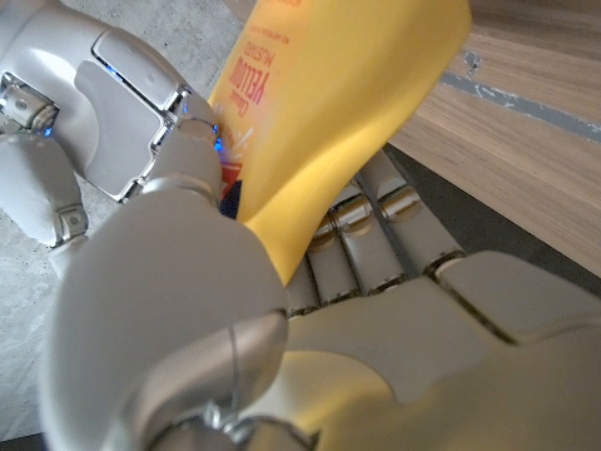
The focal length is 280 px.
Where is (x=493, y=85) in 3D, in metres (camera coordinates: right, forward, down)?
(0.151, 0.219, -0.100)

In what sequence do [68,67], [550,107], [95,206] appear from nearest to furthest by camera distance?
[68,67] → [550,107] → [95,206]

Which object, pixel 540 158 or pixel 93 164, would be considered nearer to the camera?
pixel 93 164

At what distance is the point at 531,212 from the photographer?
0.341 meters

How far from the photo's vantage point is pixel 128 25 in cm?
59.0

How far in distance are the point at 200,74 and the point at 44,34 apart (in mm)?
610

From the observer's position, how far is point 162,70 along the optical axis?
6.86 inches

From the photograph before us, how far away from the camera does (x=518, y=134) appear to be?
9.54 inches

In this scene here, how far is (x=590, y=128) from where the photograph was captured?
0.602 feet

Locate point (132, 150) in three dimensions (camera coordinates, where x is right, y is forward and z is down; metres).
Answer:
(-0.108, 0.180, -0.044)

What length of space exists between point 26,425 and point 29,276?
0.695 metres

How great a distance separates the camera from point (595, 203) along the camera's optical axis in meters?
0.241

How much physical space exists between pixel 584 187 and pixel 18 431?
167.9cm

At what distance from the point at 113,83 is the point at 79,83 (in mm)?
18

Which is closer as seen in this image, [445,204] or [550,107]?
[550,107]

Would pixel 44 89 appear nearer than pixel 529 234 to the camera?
Yes

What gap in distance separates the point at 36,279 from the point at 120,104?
878 millimetres

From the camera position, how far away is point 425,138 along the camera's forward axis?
0.407 meters

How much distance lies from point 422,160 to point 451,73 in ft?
0.880

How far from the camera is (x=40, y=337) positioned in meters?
0.865

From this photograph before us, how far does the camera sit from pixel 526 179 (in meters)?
0.291

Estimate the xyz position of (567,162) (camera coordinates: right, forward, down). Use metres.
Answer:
(0.216, 0.225, -0.047)

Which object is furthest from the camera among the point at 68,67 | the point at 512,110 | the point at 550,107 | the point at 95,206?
the point at 95,206
